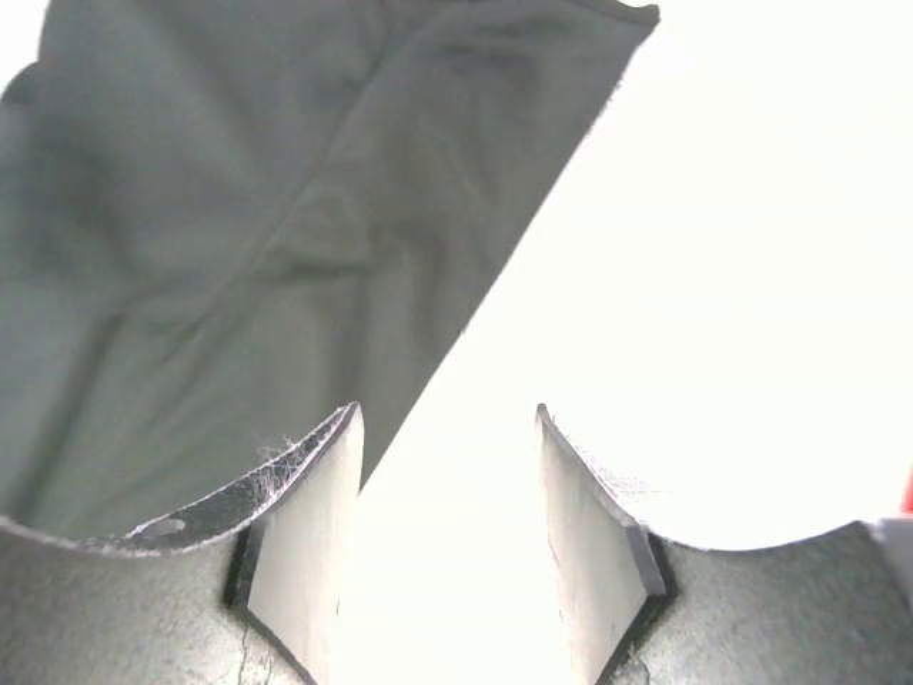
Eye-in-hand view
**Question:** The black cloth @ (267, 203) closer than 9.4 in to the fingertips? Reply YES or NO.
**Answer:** YES.

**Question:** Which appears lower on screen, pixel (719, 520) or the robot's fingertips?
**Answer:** Pixel (719, 520).

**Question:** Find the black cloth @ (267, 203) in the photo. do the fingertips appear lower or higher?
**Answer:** Lower.

